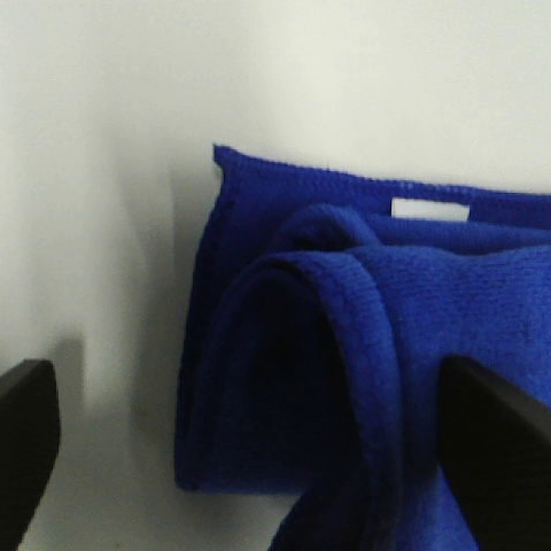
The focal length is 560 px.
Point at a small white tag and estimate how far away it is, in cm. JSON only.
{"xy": [429, 208], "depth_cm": 17.7}
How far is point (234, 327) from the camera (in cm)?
13.5
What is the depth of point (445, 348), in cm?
11.6
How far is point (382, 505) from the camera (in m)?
0.105
